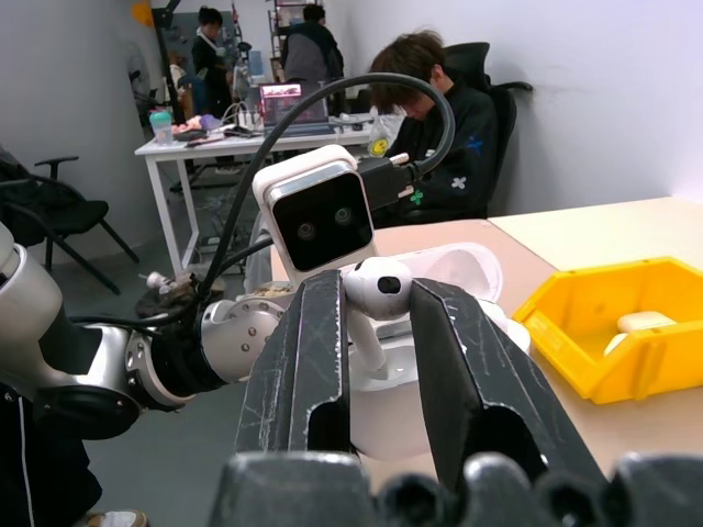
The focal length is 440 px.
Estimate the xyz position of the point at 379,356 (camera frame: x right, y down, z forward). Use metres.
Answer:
(0.013, 0.034, 0.156)

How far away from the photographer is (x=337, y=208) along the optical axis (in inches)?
7.29

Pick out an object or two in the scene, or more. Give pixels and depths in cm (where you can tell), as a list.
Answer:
- earbud (378, 289): 9.7 cm
- lid (453, 264)

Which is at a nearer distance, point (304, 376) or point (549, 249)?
point (304, 376)

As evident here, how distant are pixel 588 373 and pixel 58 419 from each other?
1.278ft

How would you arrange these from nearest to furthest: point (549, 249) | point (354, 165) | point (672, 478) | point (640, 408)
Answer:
point (672, 478) → point (354, 165) → point (640, 408) → point (549, 249)

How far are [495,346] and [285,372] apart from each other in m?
0.033

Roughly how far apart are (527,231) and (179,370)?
614 mm

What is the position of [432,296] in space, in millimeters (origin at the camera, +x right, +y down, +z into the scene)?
(17, 7, 84)

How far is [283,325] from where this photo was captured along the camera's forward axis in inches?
2.89

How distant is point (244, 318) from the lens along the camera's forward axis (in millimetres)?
271

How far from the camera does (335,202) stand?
184 millimetres

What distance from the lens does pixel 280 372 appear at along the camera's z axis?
0.063 m

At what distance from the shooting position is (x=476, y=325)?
7.2 cm

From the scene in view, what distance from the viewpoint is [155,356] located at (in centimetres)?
28.8

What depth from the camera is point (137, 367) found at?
0.287 meters
